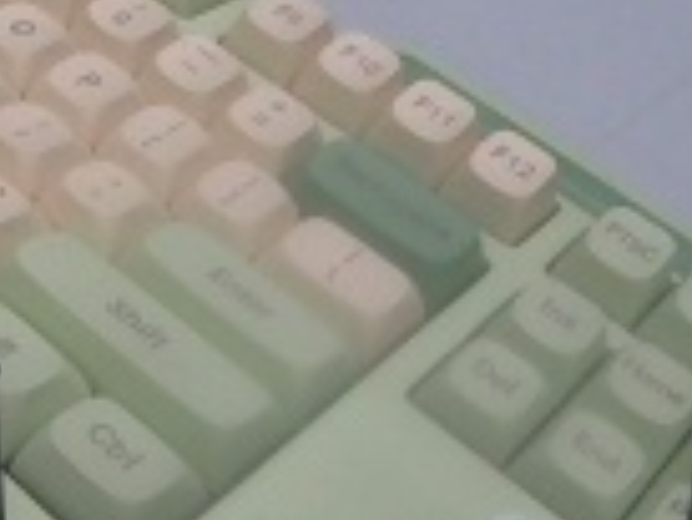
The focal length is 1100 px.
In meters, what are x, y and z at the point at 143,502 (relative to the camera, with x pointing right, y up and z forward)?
(-0.027, -0.032, 0.143)

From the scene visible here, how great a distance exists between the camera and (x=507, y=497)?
169mm

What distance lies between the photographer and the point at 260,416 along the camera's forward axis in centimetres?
15.9

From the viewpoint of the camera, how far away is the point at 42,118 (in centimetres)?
19.5

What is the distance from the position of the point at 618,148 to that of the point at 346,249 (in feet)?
0.488

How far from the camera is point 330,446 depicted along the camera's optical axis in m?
0.166

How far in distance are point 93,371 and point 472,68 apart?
0.192 metres

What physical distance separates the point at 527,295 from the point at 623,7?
22.3 centimetres

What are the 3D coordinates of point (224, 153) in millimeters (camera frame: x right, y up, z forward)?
(-23, 19, 205)

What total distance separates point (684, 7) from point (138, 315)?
11.55 inches

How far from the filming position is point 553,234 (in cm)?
21.8

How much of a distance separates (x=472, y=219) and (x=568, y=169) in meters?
0.033

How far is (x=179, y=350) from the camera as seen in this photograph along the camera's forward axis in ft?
0.535

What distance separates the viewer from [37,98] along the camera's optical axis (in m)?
0.204

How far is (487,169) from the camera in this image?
0.213 m

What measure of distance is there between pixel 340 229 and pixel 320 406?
0.036m

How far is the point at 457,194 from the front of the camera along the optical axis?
215mm

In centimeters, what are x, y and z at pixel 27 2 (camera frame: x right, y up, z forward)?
(-6.4, 5.1, 22.4)
